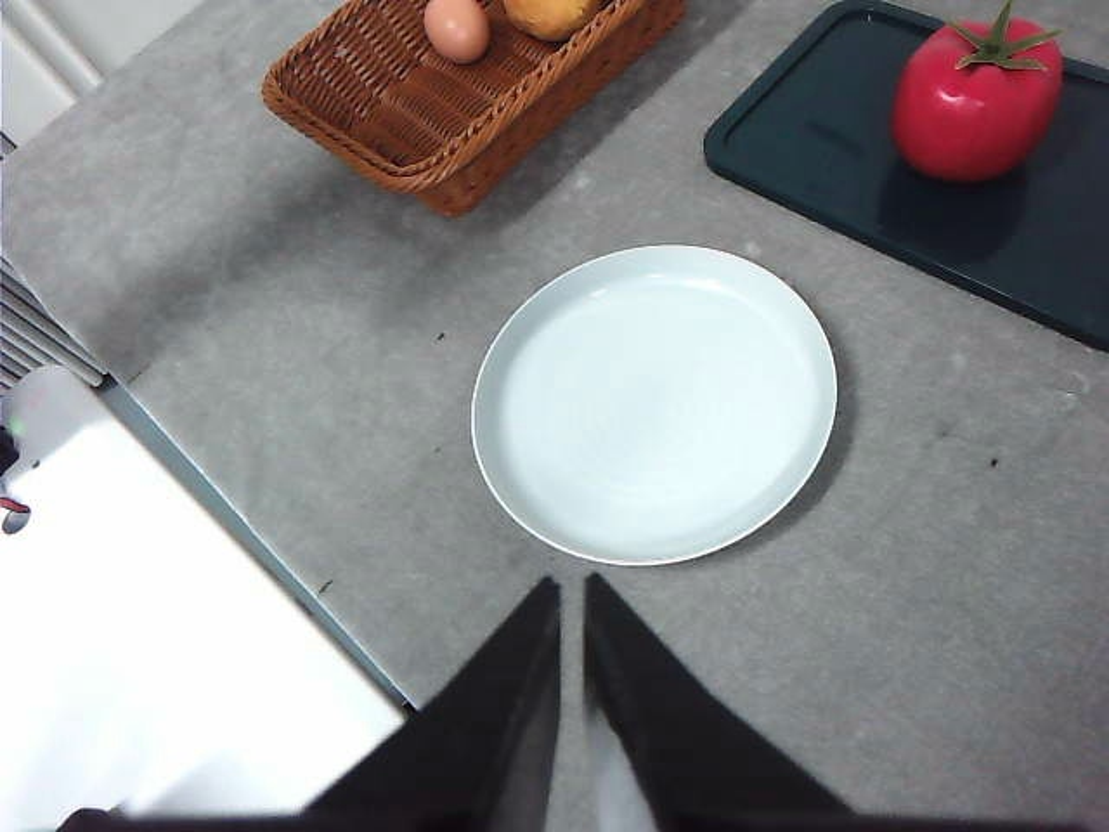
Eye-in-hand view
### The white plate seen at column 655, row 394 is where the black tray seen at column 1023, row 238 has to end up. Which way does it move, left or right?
left

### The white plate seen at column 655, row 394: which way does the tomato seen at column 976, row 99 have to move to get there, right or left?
left

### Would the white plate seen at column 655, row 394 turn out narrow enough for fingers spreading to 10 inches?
yep

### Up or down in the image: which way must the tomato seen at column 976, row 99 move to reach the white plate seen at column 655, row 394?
down

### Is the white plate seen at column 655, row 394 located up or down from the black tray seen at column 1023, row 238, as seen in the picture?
down

